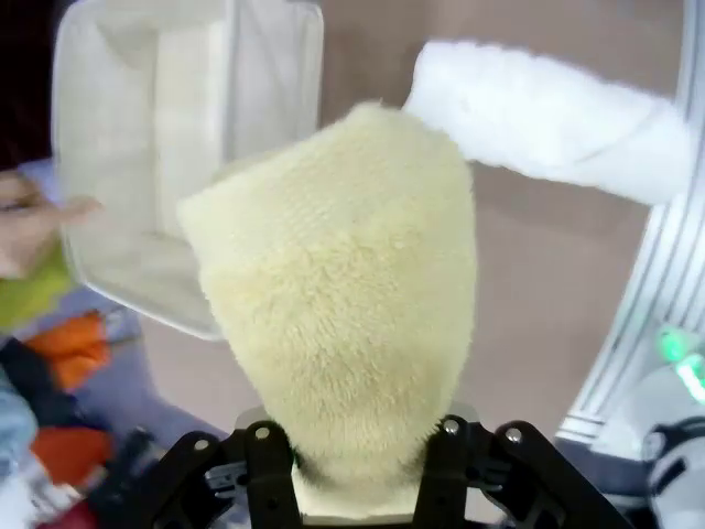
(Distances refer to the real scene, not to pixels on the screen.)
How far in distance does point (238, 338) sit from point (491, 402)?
363 mm

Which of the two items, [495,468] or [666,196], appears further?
[666,196]

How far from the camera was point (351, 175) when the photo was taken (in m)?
0.09

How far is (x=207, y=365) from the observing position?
1.738ft

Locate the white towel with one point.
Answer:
[551, 116]

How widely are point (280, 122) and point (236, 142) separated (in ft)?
0.18

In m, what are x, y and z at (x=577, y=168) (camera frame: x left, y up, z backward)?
(-0.151, 0.069, -0.231)

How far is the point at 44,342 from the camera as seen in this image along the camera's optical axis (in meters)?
1.29

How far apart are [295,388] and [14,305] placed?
5.796 feet

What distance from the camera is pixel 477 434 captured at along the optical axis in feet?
0.35

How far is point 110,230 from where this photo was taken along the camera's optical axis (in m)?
0.39

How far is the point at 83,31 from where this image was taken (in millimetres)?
268

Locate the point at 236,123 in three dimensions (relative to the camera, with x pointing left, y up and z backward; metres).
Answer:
(0.074, 0.094, -0.238)

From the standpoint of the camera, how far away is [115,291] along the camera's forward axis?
1.125ft

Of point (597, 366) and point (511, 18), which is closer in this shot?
point (511, 18)

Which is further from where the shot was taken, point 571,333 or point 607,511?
point 571,333

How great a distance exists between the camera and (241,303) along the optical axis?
94 mm

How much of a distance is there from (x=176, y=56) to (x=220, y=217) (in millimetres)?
392
